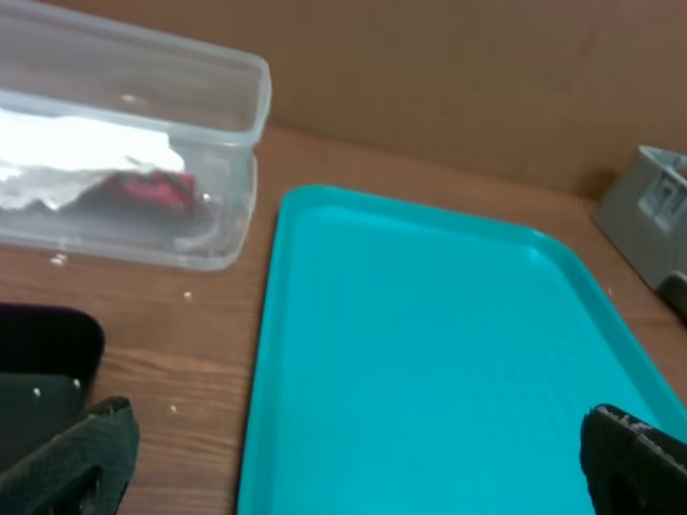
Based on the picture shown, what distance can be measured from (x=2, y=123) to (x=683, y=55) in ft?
2.285

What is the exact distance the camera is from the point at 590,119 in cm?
58.6

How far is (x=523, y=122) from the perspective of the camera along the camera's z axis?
0.588 m

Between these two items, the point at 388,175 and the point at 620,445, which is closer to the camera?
the point at 620,445

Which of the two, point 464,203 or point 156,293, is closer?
point 156,293

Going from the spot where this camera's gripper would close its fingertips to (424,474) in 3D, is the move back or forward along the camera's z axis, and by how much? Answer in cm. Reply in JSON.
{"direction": "forward", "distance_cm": 15.3}

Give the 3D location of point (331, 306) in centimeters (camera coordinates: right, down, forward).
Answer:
(-0.8, 3.6, 33.8)

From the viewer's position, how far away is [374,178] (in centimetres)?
53.3

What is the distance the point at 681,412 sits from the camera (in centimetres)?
32.2

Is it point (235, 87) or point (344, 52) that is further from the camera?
point (344, 52)

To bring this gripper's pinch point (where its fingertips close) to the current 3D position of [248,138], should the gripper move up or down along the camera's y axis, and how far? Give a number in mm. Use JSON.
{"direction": "up", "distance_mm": 107}

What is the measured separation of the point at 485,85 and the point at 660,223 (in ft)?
0.837

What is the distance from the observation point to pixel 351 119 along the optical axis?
0.582m

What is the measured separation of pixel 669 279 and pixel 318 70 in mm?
449

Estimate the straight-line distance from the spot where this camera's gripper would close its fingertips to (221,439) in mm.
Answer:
171

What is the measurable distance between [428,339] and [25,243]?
0.282 metres

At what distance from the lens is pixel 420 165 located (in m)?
0.597

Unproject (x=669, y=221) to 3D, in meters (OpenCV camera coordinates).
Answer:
(0.355, -0.040, 0.488)

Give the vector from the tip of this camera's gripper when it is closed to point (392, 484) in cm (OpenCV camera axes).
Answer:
(2.3, 8.4, 14.5)

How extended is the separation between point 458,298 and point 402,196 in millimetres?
166

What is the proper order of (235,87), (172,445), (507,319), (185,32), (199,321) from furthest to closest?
(185,32) > (235,87) > (507,319) > (199,321) > (172,445)

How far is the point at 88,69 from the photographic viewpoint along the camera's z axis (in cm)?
41.8

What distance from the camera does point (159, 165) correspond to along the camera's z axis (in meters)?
0.333

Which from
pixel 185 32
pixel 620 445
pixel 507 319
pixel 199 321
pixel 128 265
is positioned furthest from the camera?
pixel 185 32

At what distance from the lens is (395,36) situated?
0.522 metres

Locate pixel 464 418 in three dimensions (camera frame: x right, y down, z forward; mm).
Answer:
(75, 100, 286)

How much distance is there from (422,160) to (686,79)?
34.0cm
